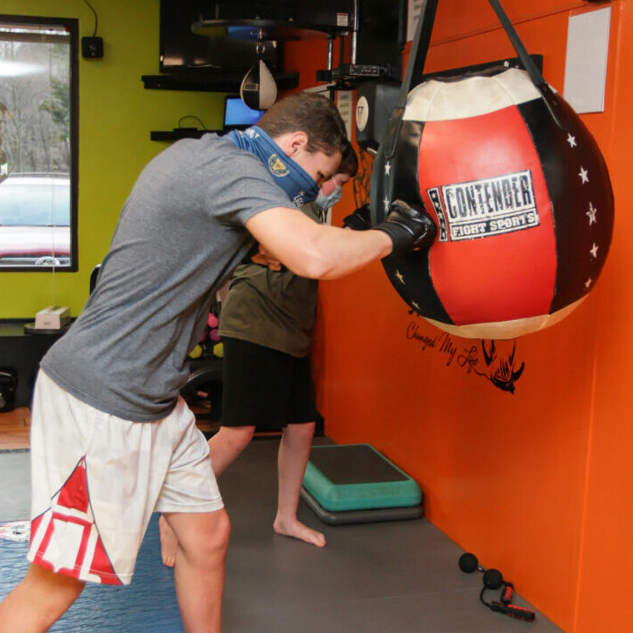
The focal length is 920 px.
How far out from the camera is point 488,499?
10.4ft

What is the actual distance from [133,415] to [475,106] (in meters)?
0.98

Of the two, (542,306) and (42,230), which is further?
(42,230)

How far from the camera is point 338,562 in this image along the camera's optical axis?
3204 mm

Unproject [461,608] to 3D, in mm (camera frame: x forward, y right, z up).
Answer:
(2872, 456, -916)

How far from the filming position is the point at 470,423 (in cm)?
328

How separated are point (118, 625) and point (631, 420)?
1587 mm

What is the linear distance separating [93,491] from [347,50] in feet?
9.89

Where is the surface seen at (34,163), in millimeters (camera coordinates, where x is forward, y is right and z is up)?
(5816, -1781, 970)

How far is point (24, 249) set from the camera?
587cm

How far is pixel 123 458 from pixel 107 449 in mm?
41

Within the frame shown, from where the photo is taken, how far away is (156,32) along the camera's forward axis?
5893 millimetres

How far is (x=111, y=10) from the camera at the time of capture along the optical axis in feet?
19.0

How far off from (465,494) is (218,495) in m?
1.34

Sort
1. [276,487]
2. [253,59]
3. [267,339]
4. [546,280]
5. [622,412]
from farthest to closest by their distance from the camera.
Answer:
[253,59], [276,487], [267,339], [622,412], [546,280]

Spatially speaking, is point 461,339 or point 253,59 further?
point 253,59

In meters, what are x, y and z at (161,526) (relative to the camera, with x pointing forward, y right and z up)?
(3.32, -0.56, -0.76)

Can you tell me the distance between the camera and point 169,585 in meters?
3.00

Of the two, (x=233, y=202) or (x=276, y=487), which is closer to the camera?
(x=233, y=202)

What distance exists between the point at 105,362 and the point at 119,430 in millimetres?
154

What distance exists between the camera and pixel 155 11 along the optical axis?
19.3 ft

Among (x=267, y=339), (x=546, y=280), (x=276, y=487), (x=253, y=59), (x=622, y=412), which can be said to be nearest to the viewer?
(x=546, y=280)

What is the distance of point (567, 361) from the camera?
8.87 ft
